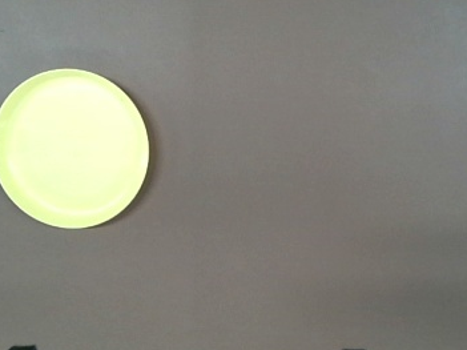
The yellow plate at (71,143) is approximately 0.19 m in width.
